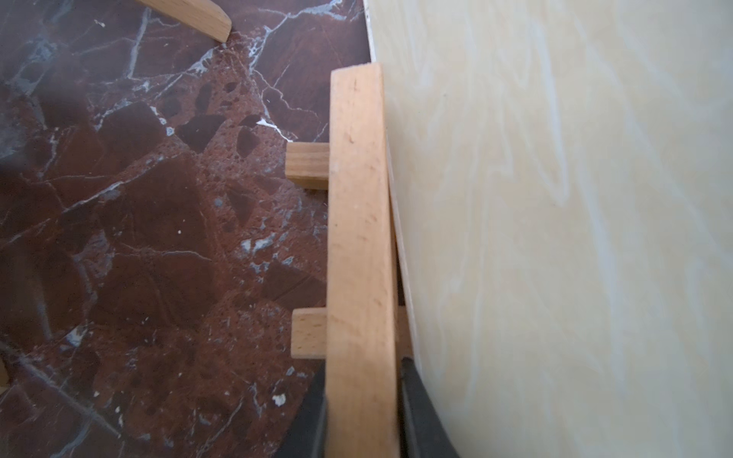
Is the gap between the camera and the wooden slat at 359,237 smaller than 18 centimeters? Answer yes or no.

Yes

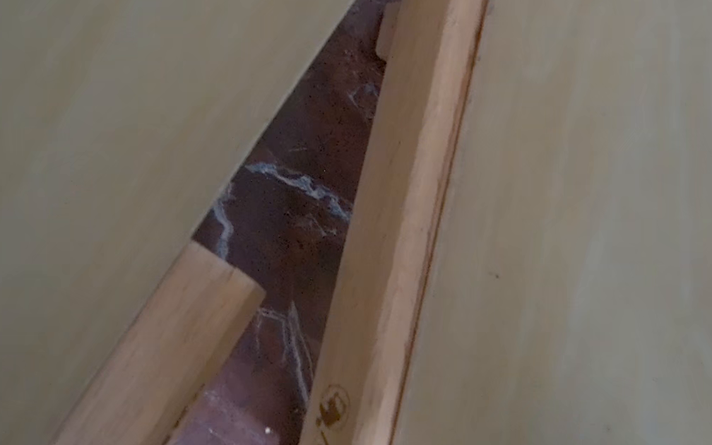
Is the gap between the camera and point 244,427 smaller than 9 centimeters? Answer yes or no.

No

